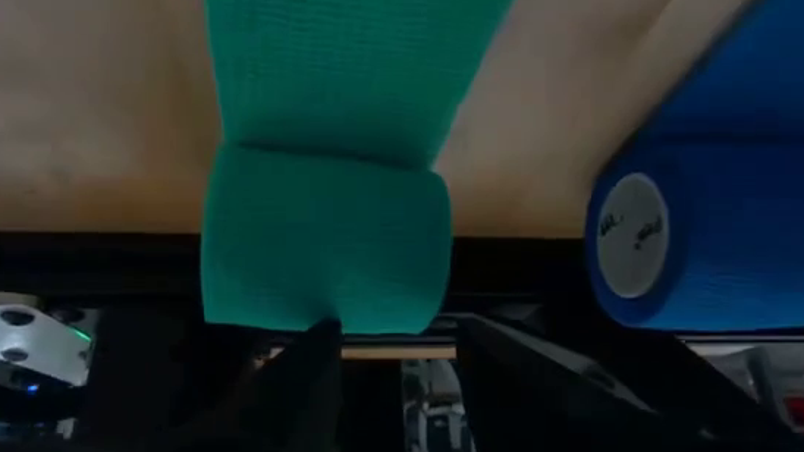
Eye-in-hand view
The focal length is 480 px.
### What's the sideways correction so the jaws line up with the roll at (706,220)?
Measured left/right from the fingertips, the roll at (706,220) sits 0.062 m to the right.

